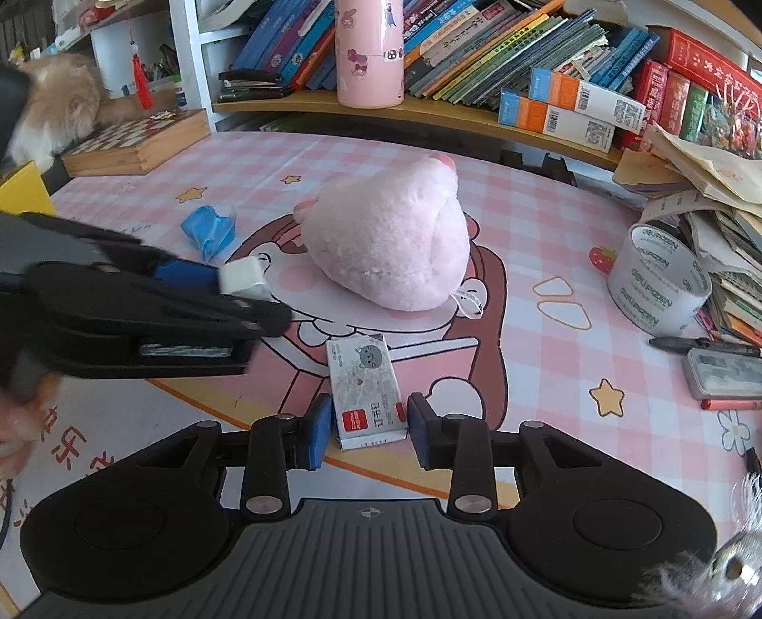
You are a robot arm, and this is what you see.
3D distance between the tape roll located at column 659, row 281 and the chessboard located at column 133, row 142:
58.1 cm
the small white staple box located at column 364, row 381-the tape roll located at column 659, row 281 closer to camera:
the small white staple box
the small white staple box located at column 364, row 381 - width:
2.7 cm
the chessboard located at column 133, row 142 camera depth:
36.1 cm
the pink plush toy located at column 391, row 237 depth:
16.4 cm
